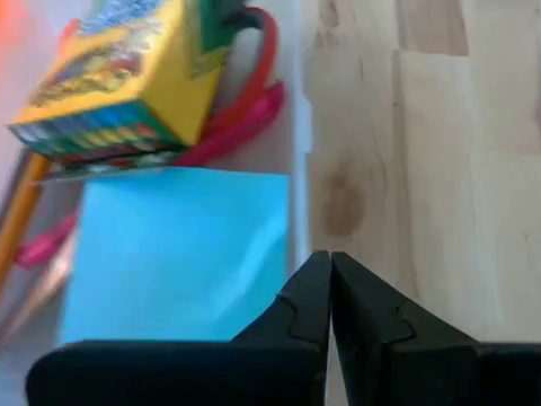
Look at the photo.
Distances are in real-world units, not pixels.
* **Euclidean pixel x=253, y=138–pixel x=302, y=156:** 0.026 metres
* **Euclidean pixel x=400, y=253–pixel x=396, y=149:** 0.054 metres
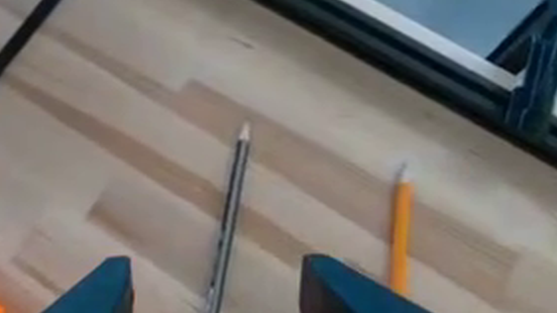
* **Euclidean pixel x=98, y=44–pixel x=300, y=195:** 0.164 metres
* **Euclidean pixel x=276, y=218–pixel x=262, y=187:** 0.021 metres
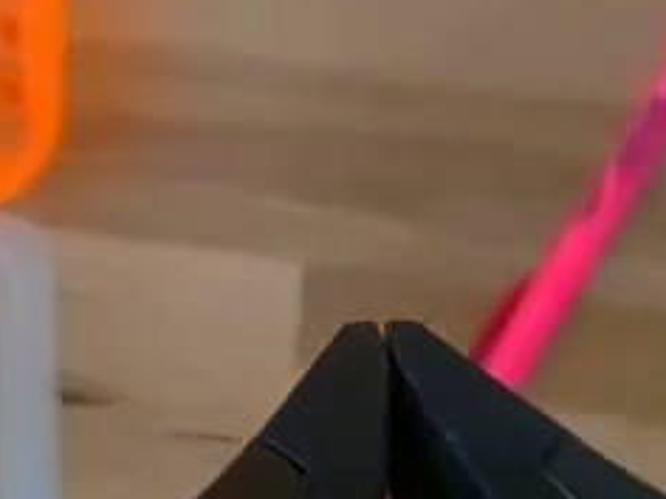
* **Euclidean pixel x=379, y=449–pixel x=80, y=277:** 0.202 metres
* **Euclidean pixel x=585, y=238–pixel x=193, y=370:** 0.115 metres
